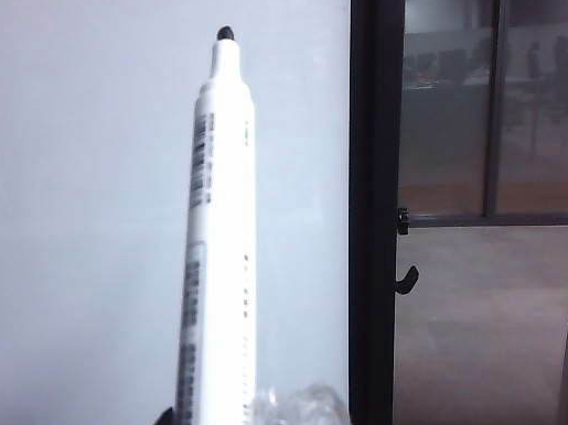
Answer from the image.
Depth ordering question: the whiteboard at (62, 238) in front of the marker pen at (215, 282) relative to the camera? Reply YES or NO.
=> NO
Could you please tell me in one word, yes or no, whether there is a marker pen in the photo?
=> Yes
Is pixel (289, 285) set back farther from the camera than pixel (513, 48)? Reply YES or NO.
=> NO
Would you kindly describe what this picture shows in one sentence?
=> A white marker with a black tip is held upright in front of a pale board, with a dark frame and glass panes to the right.
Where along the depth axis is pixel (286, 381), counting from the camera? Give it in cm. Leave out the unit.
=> 47.0
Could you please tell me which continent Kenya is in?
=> Kenya is in Africa.
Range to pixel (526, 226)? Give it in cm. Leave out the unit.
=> 302.5
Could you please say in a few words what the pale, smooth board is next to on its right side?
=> A dark vertical frame
